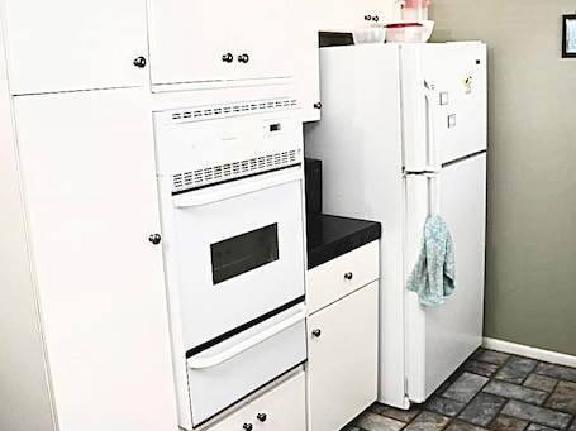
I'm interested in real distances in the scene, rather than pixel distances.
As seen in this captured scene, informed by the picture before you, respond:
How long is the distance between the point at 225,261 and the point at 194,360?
32cm

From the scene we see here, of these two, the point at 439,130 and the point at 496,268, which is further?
the point at 496,268

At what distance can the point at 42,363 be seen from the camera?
5.74ft

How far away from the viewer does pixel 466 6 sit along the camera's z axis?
3.32 m

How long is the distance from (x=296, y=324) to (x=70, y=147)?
1.10 metres

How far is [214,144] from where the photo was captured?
205 cm

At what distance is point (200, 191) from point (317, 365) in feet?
3.12

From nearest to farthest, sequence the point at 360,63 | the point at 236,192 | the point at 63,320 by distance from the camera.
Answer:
the point at 63,320 < the point at 236,192 < the point at 360,63

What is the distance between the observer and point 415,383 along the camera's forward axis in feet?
9.71

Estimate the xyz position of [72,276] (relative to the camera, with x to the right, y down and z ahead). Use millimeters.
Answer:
(-552, 156, 1758)

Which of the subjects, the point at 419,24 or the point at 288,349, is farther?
the point at 419,24

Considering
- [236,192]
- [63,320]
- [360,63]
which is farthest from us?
[360,63]

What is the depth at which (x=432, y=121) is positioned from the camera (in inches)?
107

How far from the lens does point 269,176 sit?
7.40 ft

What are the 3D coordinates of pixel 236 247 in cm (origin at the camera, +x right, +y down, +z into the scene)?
(-16, 10, 217)

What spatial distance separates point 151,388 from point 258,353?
44 cm

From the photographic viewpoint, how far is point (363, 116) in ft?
9.18

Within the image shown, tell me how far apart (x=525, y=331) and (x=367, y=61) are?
1.67 metres

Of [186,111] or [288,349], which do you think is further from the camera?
[288,349]

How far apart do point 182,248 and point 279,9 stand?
0.97 meters

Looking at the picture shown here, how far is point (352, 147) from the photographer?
9.39 feet

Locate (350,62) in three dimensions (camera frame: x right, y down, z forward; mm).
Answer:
(252, -623, 2777)

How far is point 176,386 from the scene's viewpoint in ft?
6.78
